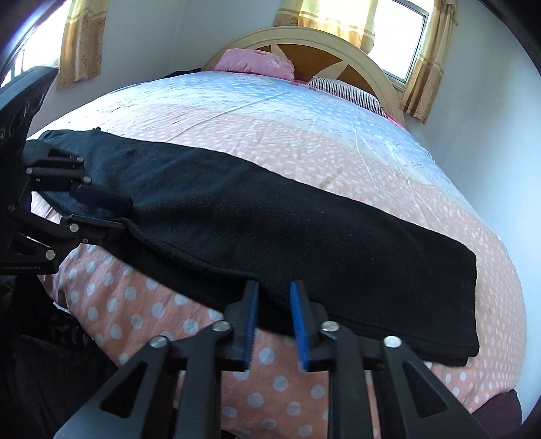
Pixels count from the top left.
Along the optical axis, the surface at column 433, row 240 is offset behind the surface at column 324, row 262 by 36 millimeters.
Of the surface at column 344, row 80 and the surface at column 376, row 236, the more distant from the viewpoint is the surface at column 344, row 80.
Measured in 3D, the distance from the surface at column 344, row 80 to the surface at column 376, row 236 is 1805 millimeters.
